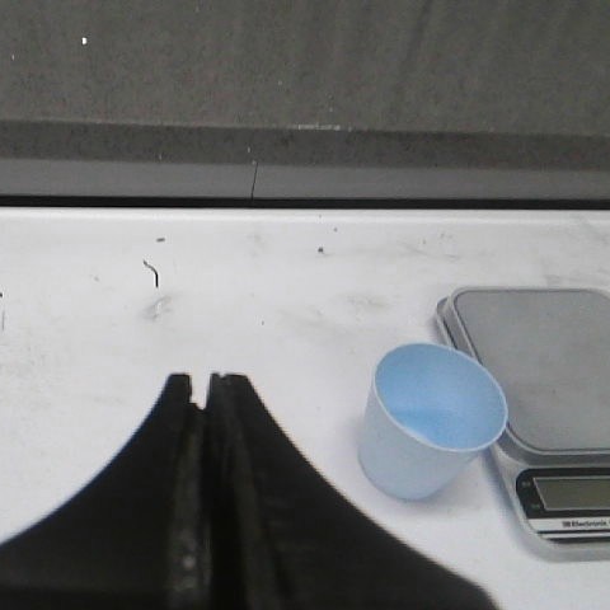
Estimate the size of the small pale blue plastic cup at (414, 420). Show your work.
Actual size ≈ 10.0 cm
Edge pixels: (362, 467), (479, 363)
Apparent size = sqrt((479 - 362)^2 + (467 - 363)^2) = 157 px
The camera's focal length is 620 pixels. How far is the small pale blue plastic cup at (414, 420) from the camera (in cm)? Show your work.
Depth = focal length * actual size / apparent size = 620 * 10.0 / 157 = 39.5 cm
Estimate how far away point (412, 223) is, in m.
0.606
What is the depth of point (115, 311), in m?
0.498
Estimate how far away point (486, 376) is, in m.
0.377
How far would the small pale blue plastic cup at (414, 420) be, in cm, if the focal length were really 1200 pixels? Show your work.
Depth = focal length * actual size / apparent size = 1200 * 10.0 / 157 = 76.4 cm
